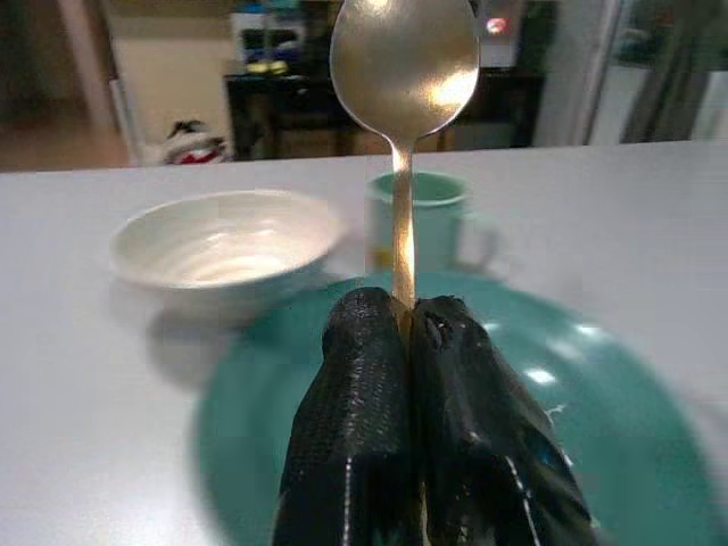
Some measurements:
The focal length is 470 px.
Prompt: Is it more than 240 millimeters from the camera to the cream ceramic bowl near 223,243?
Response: yes

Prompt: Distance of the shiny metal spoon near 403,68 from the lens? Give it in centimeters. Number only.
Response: 12.4

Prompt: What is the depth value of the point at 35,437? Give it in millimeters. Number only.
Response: 233

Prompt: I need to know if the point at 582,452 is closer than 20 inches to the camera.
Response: yes

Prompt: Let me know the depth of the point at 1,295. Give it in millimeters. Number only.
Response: 345

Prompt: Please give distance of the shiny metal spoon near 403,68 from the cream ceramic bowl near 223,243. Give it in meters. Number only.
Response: 0.267

